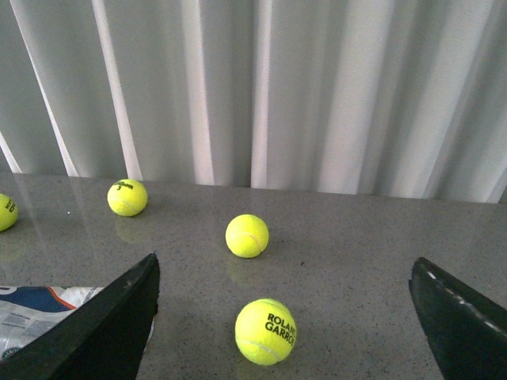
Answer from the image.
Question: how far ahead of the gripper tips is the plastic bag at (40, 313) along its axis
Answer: 158 mm.

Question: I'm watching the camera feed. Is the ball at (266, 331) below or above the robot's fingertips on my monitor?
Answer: Below.

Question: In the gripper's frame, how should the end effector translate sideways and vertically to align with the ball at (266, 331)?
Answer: 5 mm to the right and 218 mm down.

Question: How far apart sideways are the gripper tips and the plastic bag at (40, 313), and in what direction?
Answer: 246 mm to the left.

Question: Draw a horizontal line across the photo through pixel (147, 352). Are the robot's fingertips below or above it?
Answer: Above.

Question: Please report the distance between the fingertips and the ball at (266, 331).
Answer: 257 mm.

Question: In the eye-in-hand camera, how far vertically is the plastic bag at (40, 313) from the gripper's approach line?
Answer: 220 mm down.

